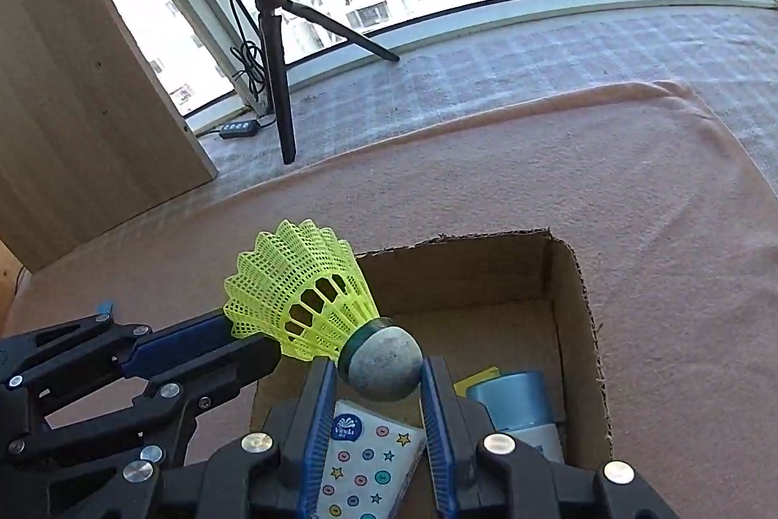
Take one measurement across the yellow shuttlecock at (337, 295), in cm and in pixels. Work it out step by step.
True span ≈ 4.3 cm
Edge pixels: (308, 359), (355, 259)
Span in the image = sqrt((355 - 308)^2 + (359 - 259)^2) = 110 px
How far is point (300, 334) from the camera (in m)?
0.14
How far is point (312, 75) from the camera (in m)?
0.49
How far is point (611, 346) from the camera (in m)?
0.21
